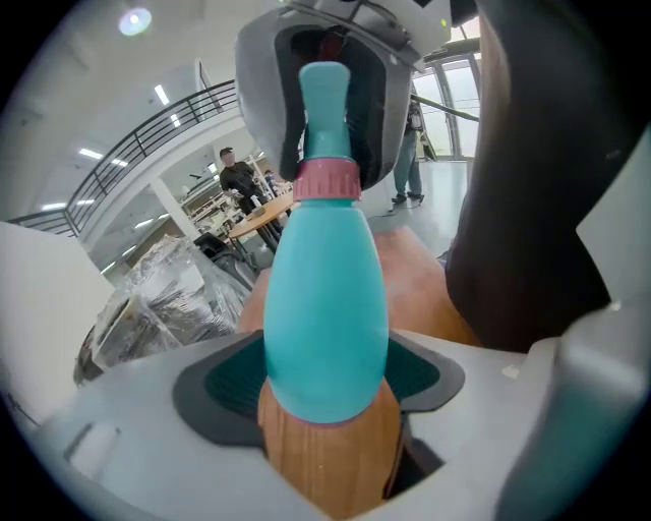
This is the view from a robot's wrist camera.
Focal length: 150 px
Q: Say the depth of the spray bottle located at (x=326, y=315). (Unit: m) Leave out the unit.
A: 0.055
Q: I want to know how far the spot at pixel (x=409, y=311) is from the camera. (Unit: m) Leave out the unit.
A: 0.272
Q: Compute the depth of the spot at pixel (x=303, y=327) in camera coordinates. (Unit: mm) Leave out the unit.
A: 56
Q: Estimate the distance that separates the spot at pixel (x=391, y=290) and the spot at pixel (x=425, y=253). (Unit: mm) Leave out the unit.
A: 148
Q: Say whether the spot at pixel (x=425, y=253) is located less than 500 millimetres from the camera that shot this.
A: Yep
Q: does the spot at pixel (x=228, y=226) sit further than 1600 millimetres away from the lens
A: Yep
